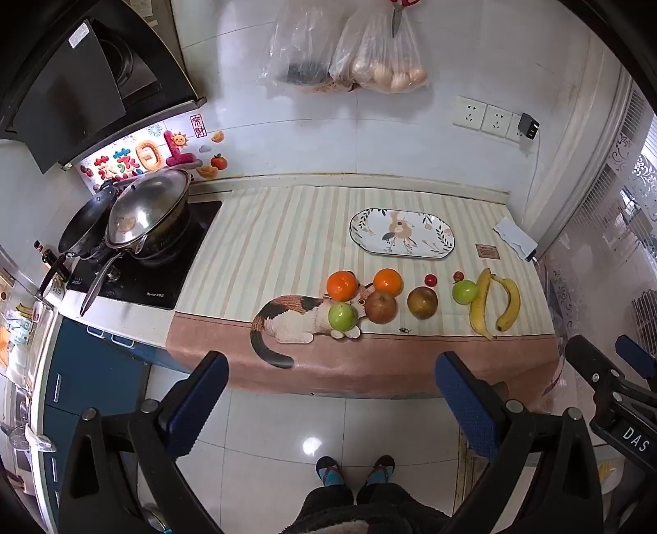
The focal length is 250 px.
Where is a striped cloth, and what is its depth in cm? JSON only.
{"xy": [272, 242], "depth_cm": 65.0}
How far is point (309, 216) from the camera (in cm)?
69.6
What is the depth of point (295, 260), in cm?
61.3
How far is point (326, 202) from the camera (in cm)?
72.7
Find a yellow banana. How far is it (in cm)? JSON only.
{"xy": [477, 308], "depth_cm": 48.7}
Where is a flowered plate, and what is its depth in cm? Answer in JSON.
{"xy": [380, 230], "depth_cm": 64.7}
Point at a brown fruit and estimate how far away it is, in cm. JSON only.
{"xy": [423, 299], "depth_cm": 48.1}
